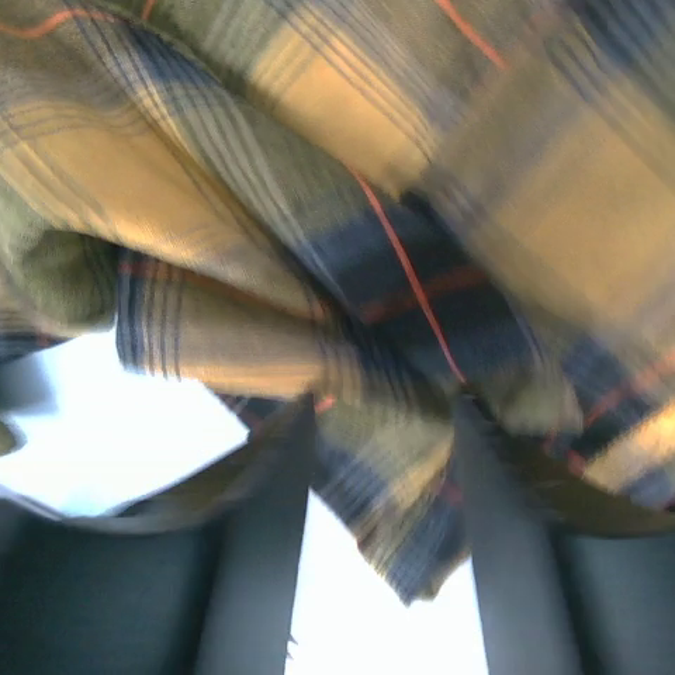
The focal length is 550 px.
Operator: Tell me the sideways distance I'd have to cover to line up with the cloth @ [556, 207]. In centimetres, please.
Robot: right: 5.2 centimeters
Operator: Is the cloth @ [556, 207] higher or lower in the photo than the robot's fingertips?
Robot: higher
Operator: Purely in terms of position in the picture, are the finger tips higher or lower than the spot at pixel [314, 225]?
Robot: lower
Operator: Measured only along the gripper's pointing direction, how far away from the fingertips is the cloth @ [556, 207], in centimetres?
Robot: 5.3 centimeters
